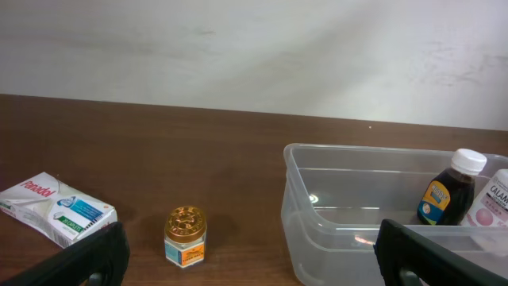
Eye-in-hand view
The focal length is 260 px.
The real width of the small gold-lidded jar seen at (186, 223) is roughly 1.5 in.
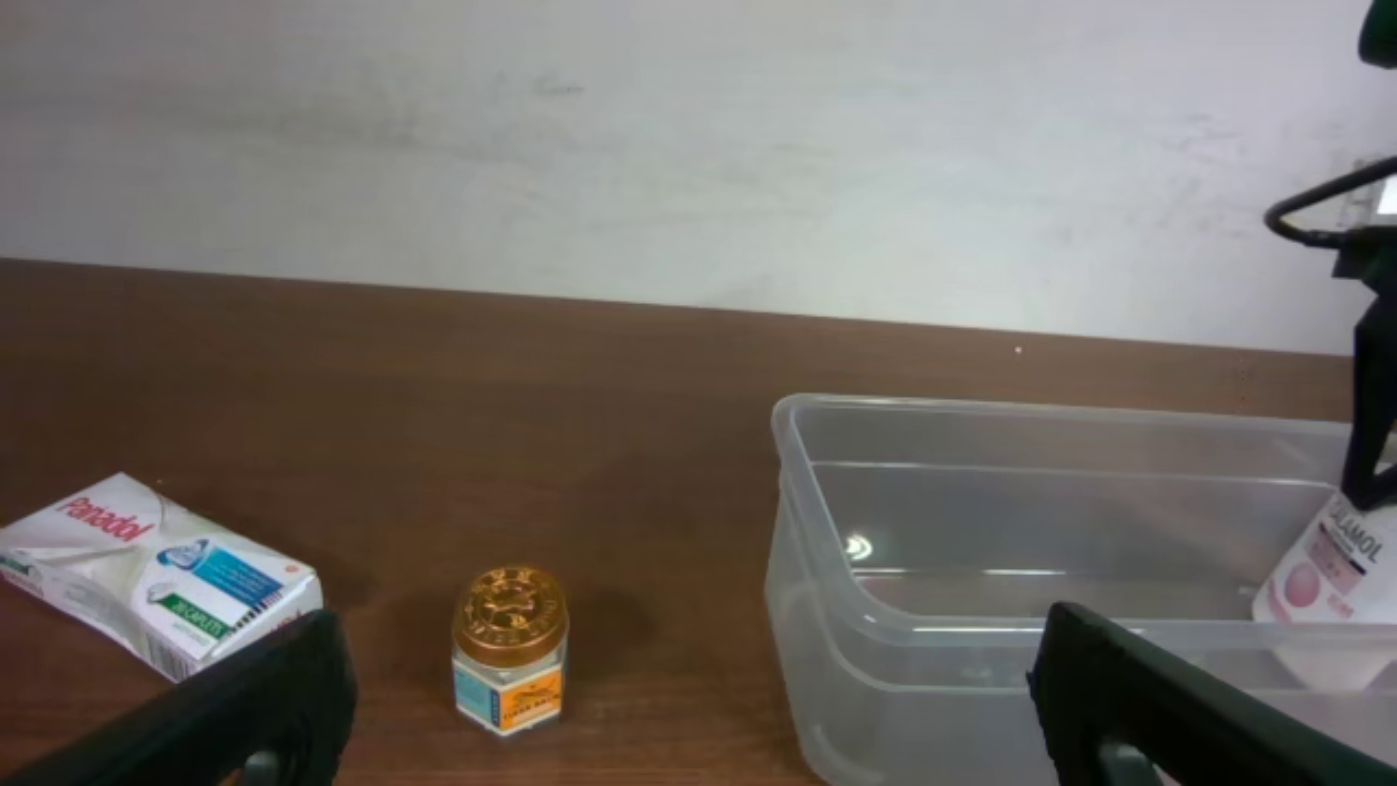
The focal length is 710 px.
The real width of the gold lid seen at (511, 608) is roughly 1.5 in.
